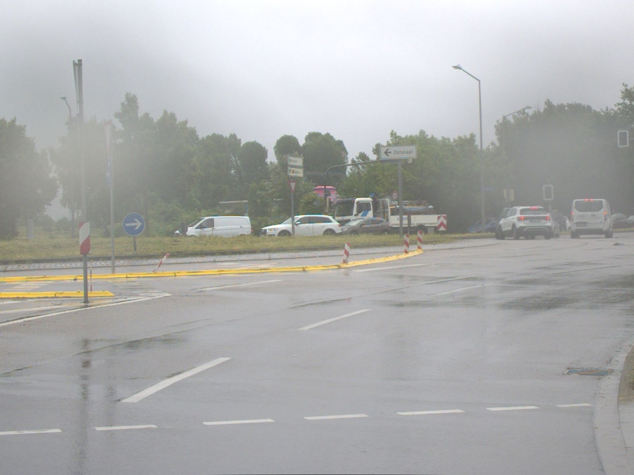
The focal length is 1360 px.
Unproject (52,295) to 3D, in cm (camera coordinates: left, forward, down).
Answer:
(429, 2197, 93)

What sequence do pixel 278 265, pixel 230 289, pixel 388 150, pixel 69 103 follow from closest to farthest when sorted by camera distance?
pixel 69 103 → pixel 230 289 → pixel 278 265 → pixel 388 150

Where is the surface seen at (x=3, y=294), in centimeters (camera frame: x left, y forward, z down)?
(505, 2186, 92)

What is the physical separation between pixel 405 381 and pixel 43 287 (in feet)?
75.5

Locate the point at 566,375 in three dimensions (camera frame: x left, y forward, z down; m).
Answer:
(-2.27, 12.37, 1.25)

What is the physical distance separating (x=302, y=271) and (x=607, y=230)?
43.4m

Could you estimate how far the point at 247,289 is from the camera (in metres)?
23.5

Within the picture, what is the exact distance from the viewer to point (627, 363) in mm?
13070

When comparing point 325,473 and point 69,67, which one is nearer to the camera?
point 325,473

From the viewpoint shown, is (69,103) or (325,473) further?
(69,103)

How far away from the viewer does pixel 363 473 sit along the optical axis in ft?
25.6

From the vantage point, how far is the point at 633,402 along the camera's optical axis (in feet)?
34.8

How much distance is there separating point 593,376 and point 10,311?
10951mm

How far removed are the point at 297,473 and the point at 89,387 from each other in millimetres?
13547

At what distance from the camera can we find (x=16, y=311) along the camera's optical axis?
18.9 m

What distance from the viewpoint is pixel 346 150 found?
150ft

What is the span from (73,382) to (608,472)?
45.4 ft

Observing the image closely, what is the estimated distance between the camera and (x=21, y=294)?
21.7m

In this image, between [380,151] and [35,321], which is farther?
[380,151]

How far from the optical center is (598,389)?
11256 millimetres

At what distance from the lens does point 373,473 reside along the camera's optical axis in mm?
7712

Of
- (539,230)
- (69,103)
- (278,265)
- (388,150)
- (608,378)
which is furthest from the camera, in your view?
(539,230)

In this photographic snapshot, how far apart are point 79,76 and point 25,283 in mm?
6096
